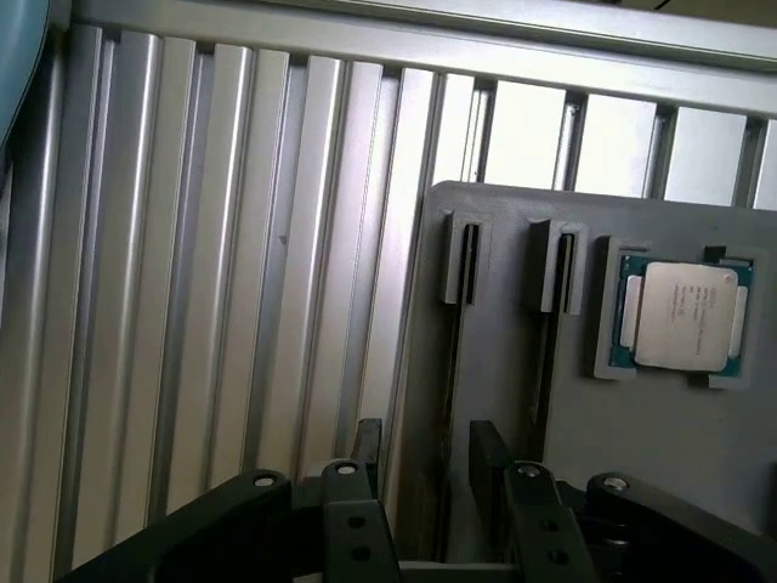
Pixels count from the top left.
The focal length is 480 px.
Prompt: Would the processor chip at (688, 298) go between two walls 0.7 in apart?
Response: no

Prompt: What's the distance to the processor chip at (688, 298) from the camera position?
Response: 18.7 cm

